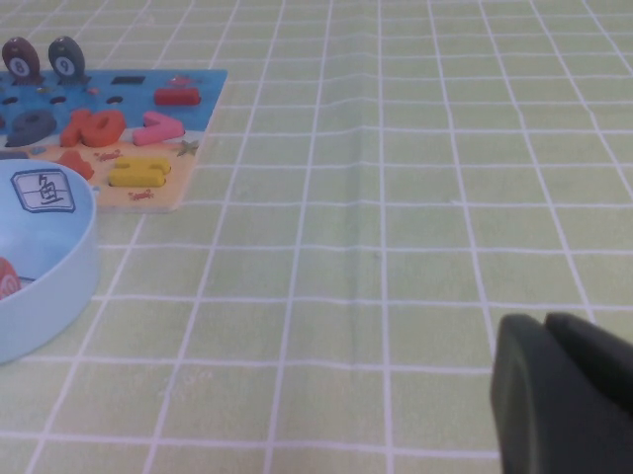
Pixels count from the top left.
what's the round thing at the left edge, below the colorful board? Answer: a pale blue bowl
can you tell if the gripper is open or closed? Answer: not clear from this view
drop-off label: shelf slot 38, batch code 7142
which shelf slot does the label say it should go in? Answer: slot 38
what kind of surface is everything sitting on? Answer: a pale surface with a white grid
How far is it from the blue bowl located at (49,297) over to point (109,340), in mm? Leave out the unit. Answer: 37
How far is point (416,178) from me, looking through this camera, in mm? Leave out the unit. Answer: 374
